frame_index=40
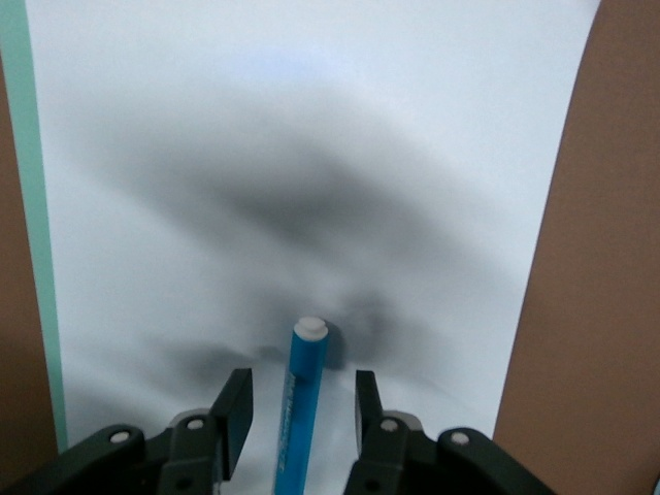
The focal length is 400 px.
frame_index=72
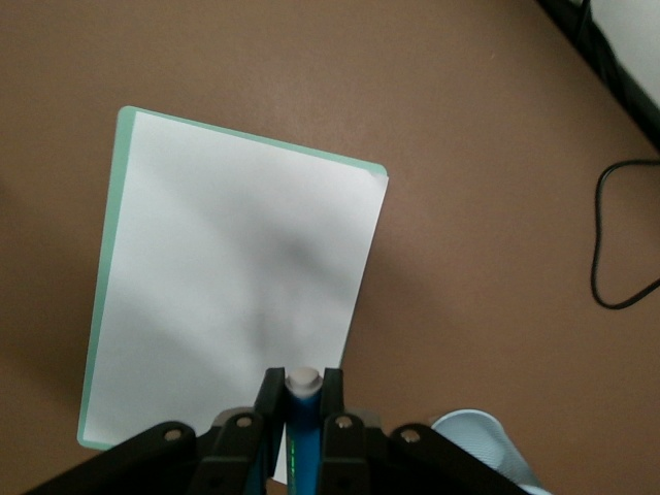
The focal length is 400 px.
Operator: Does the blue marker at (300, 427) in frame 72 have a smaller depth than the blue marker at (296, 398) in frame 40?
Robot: Yes
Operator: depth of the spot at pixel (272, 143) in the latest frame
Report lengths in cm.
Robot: 32.2 cm
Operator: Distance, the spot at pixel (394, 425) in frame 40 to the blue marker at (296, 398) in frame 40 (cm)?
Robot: 7.7 cm
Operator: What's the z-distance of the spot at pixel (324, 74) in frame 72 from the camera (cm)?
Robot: 31.5 cm
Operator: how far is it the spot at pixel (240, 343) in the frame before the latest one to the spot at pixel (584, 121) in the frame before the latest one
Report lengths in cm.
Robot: 17.7 cm
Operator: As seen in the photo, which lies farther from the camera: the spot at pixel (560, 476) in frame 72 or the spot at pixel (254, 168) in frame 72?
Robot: The spot at pixel (560, 476) in frame 72
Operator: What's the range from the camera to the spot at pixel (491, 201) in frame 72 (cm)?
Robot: 33.9 cm
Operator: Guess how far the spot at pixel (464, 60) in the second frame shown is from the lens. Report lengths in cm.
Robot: 31.8 cm
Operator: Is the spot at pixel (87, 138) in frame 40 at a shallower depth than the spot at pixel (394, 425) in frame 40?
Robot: No
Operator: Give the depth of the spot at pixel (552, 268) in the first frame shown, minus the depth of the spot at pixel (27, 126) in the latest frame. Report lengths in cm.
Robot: -13.2 cm
